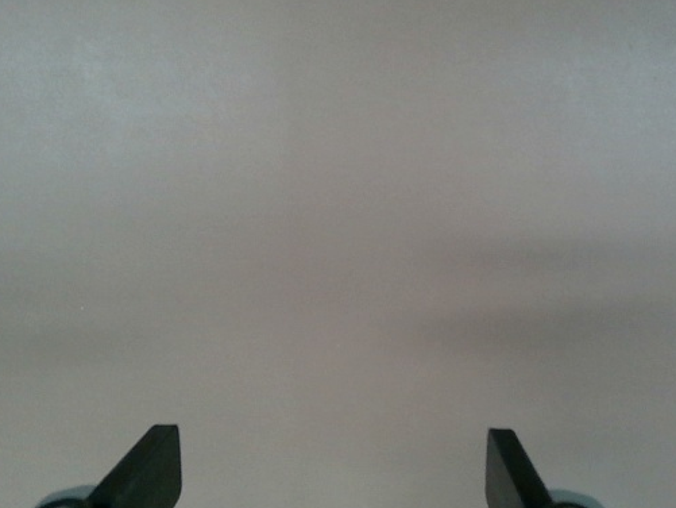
How far from pixel (281,318) is pixel (425,74)? [meters] Just the number. Answer: 0.297
I want to know how far pixel (281,318) is from the camera. [meters] Just the number. Answer: 0.575
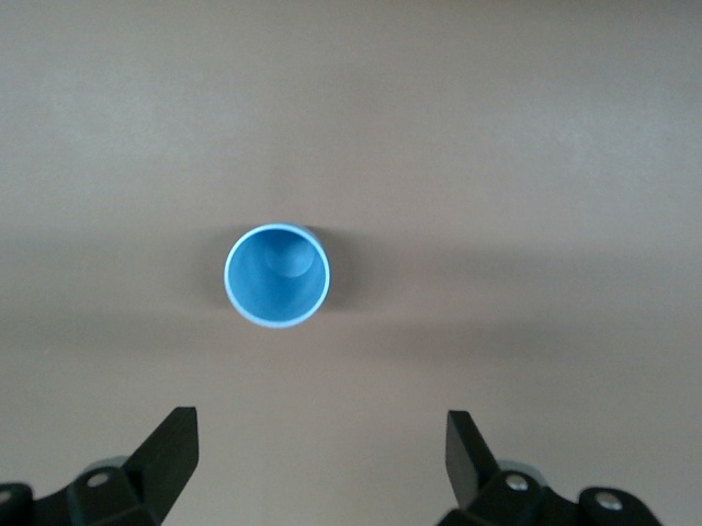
How far from pixel (675,329) is pixel (548,45)? [meters] Just the number. Answer: 0.317
I want to know how far pixel (548,45) is from the camera. [meters] Just the number. Answer: 0.383
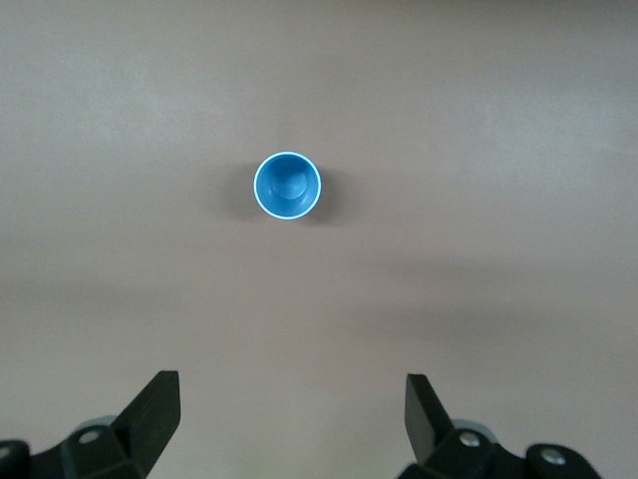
How far from pixel (414,215) is pixel (578,89)? [meters] Just the number. Answer: 0.288
I want to know how far pixel (556,447) is from the camera. [meters] Just the number. Answer: 0.097
